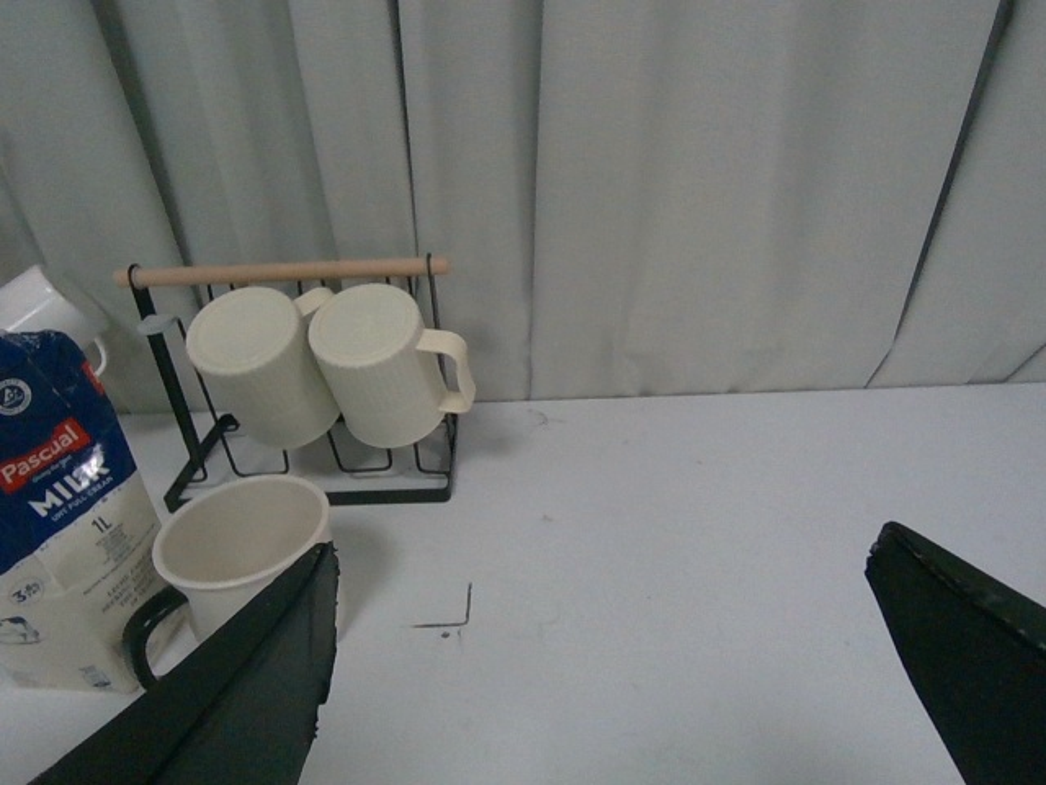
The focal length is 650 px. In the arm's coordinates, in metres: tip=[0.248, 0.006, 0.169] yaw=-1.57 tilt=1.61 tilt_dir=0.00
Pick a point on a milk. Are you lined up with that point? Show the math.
Milk: pixel (66, 525)
Spot straight below the gripper: below the image
Offset right in the image ≈ -0.237 m
Offset up in the image ≈ 0.174 m
Image right, in the arm's axes = (cos(yaw), sin(yaw)) = (cos(-1.57), sin(-1.57)) = (0.001, -1.000)
Image up, in the arm's axes = (-sin(yaw), cos(yaw)) = (1.000, 0.001)
Move = offset right · image right + offset up · image up = -0.237 · (0.001, -1.000) + 0.174 · (1.000, 0.001) = (0.174, 0.237) m
Goal = tip + move = (0.248, 0.006) + (0.174, 0.237) = (0.422, 0.243) m
Length of the move = √(0.174² + 0.237²) = 0.294 m
Lined up (within 0.02 m)? 0.294 ≥ 0.02, so no
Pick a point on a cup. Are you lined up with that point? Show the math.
Cup: pixel (236, 548)
Spot straight below the gripper: below the image
Offset right in the image ≈ -0.195 m
Offset up in the image ≈ 0.240 m
Image right, in the arm's axes = (cos(yaw), sin(yaw)) = (cos(-1.57), sin(-1.57)) = (0.001, -1.000)
Image up, in the arm's axes = (-sin(yaw), cos(yaw)) = (1.000, 0.001)
Move = offset right · image right + offset up · image up = -0.195 · (0.001, -1.000) + 0.240 · (1.000, 0.001) = (0.240, 0.195) m
Goal = tip + move = (0.248, 0.006) + (0.240, 0.195) = (0.488, 0.201) m
Length of the move = √(0.240² + 0.195²) = 0.309 m
Lined up (within 0.02 m)? 0.309 ≥ 0.02, so no
